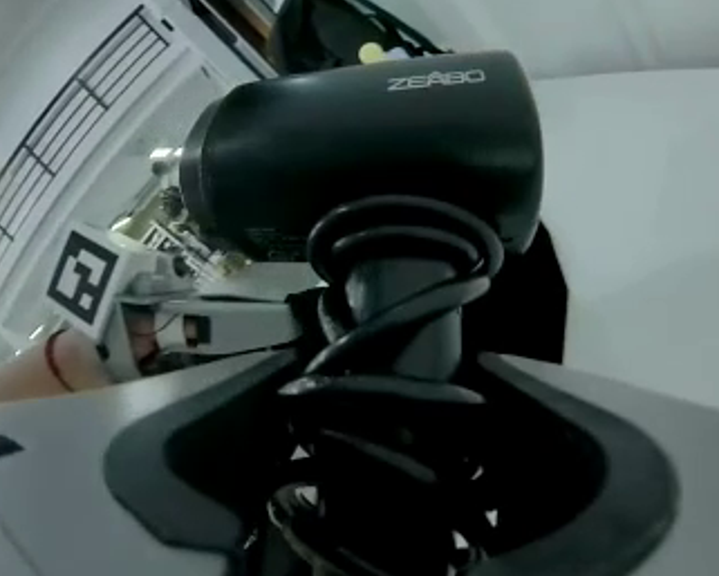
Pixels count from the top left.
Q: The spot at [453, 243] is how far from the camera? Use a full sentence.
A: In camera coordinates, the spot at [453, 243] has a depth of 96 mm.
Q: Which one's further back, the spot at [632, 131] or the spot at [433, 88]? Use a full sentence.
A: Comparing how far the spot at [632, 131] and the spot at [433, 88] are from the camera, the farther is the spot at [632, 131].
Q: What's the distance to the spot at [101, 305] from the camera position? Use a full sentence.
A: The distance from the camera to the spot at [101, 305] comes out to 202 mm.
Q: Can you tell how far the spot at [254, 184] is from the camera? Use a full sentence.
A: The distance from the camera to the spot at [254, 184] comes out to 105 mm.
